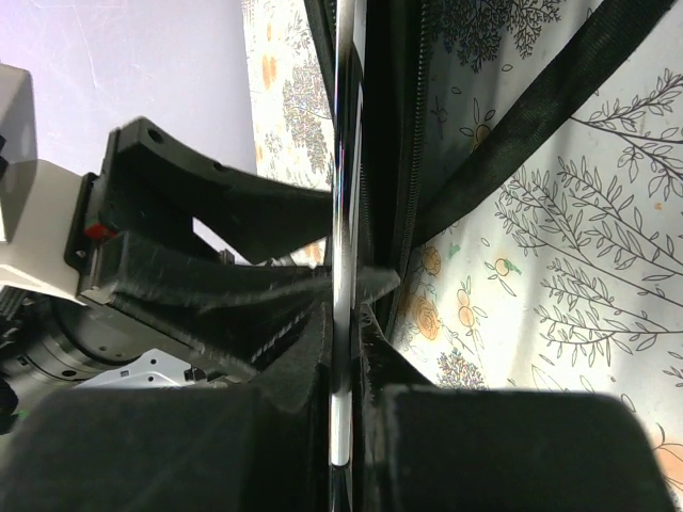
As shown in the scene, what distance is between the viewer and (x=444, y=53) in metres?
0.189

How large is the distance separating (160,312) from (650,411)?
0.168m

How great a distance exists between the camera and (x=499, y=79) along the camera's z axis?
0.165 meters

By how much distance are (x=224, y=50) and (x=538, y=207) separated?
626mm

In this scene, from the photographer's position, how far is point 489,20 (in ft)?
0.529

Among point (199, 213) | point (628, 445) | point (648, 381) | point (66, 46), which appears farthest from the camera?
point (66, 46)

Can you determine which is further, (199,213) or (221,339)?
(199,213)

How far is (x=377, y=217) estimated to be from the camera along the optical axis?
18.0 cm

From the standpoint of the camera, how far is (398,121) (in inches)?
5.69

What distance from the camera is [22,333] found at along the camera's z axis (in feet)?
0.602

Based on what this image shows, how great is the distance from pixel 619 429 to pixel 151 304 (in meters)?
0.145

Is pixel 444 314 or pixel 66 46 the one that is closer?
pixel 444 314

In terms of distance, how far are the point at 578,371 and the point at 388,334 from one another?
0.145 meters

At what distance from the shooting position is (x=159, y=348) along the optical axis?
0.170 metres

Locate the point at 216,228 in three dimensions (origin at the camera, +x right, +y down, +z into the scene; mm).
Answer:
(-66, -16, 212)

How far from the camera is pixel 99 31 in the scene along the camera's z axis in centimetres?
57.4

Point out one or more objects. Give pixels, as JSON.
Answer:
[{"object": "racket shaft", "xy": [344, 160]}]

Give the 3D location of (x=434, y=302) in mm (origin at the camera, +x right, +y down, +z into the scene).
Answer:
(52, 24, 243)
